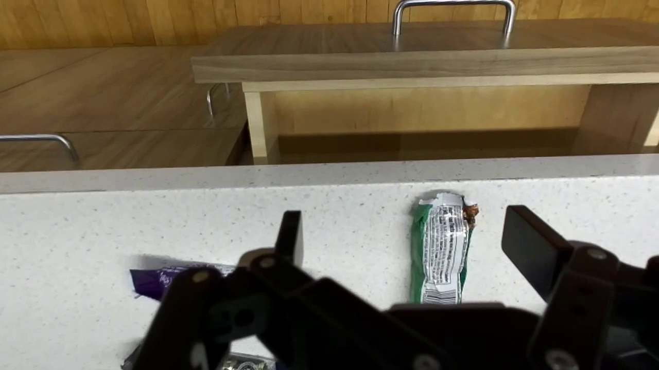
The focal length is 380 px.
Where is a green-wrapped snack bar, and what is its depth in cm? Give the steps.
Pixel: (442, 247)
Edges: (411, 245), (467, 252)
Size in pixels = √((467 - 411)² + (252 - 245)²) = 56 px
Physical size ≈ 4.2 cm
Distance = focal length × physical size / size in pixels = 380 × 4.2 / 56 = 28.5 cm
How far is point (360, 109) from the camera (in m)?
0.412
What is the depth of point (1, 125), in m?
0.489
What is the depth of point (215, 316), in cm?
10.2
